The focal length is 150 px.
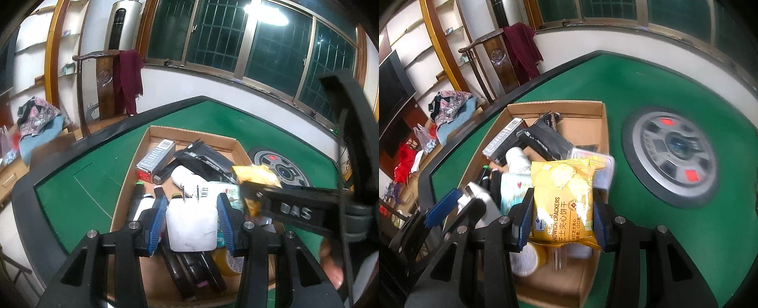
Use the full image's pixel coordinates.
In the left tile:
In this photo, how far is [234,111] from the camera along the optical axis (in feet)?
2.085

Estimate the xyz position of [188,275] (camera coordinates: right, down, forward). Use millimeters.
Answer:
(-1, 110, 108)

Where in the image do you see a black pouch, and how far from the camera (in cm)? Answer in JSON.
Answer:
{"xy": [206, 159], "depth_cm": 22.1}

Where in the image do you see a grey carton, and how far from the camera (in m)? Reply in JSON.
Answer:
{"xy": [157, 158], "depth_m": 0.215}

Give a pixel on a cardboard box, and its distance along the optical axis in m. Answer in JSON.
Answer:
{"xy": [189, 133], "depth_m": 0.293}

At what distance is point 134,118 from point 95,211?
27.7cm

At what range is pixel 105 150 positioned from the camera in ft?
0.811

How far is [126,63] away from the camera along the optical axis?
2.377 feet

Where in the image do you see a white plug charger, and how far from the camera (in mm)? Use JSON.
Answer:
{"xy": [191, 226], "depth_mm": 115}

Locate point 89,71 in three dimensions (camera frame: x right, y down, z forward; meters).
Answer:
(-1.063, -0.934, 1.031)

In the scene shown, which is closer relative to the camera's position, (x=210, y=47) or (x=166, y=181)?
(x=166, y=181)

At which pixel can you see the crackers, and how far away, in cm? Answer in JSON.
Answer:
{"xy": [257, 174], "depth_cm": 15.4}

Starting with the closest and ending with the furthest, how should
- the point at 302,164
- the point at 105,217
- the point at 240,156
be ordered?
the point at 105,217 → the point at 240,156 → the point at 302,164

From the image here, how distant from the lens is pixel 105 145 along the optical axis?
261 mm

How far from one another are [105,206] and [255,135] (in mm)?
474

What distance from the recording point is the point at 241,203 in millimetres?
147

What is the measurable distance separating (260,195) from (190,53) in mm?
1687

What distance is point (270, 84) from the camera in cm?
109.7

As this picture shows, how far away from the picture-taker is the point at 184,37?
1.175 meters

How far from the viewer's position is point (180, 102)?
551 mm

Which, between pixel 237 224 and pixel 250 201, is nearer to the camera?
pixel 237 224

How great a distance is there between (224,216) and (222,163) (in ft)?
0.438

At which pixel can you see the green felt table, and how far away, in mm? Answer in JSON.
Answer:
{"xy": [78, 175], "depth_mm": 185}
